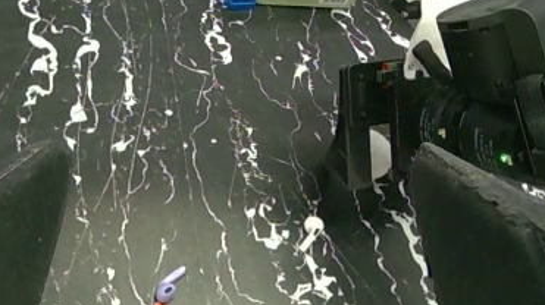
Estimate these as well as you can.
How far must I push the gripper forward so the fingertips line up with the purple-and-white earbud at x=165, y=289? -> 73 millimetres
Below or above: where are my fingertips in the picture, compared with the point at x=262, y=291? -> above
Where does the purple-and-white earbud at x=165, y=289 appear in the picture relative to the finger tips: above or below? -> below
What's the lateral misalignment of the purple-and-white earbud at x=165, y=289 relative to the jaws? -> 58 millimetres left
